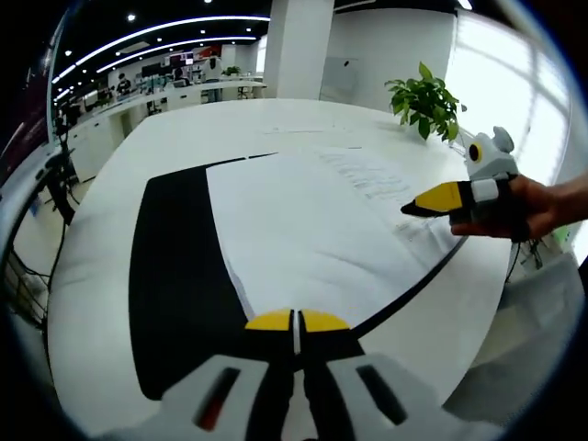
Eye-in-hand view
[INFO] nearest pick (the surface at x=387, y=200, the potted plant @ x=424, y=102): the surface at x=387, y=200
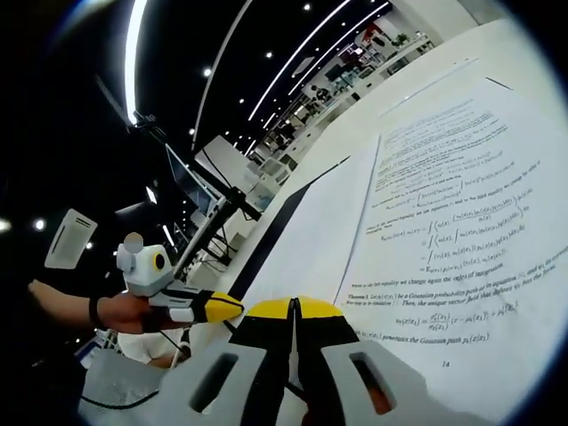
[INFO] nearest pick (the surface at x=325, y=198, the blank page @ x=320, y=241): the blank page @ x=320, y=241
